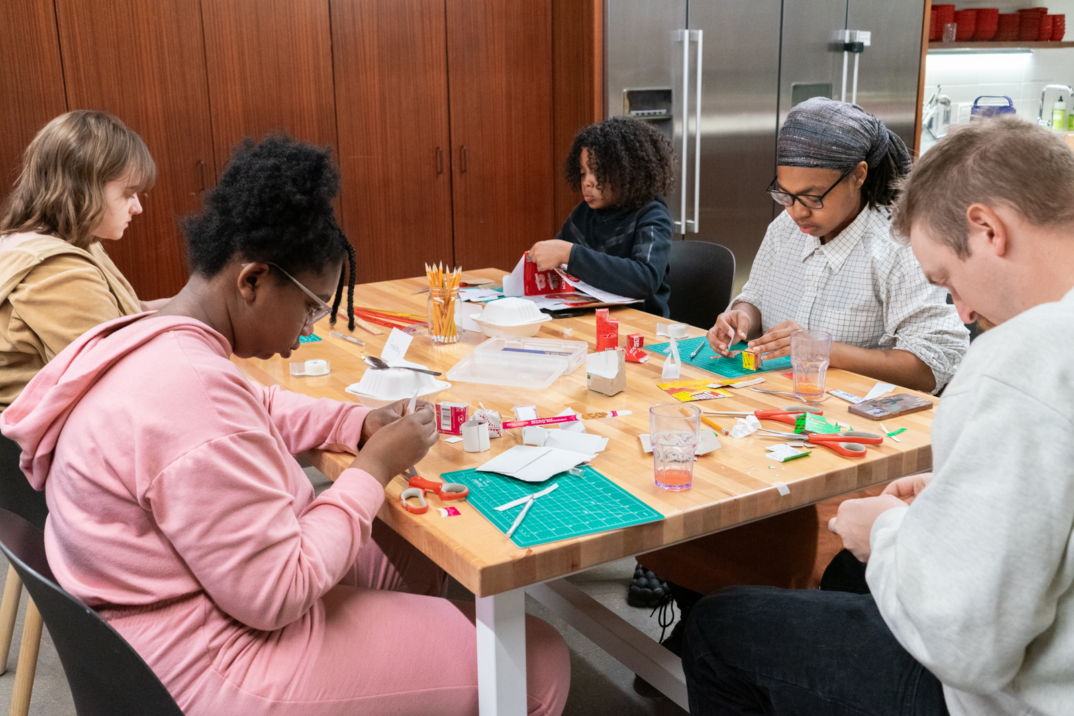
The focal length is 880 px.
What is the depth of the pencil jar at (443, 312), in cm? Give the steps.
Edges: (443, 288), (443, 343)
Real size across the line of sight ≈ 13.8 cm
Size in pixels = 343 - 288 = 55 px
Distance from the camera = focal length * real size / size in pixels = 880 * 13.8 / 55 = 220.8 cm
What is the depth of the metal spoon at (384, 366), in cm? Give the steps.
Edges: (362, 356), (441, 375)
Real size across the line of sight ≈ 18.2 cm
Size in pixels = sqrt((441 - 362)^2 + (375 - 356)^2) = 81 px
Distance from the camera = focal length * real size / size in pixels = 880 * 18.2 / 81 = 197.7 cm
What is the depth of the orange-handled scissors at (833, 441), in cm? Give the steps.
Edges: (758, 432), (879, 435)
Real size across the line of sight ≈ 20.0 cm
Size in pixels = sqrt((879 - 758)^2 + (435 - 432)^2) = 121 px
Distance from the camera = focal length * real size / size in pixels = 880 * 20.0 / 121 = 145.5 cm
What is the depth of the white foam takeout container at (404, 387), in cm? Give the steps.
Edges: (347, 386), (447, 388)
Real size across the line of sight ≈ 20.2 cm
Size in pixels = sqrt((447 - 347)^2 + (388 - 386)^2) = 100 px
Distance from the camera = focal length * real size / size in pixels = 880 * 20.2 / 100 = 177.8 cm
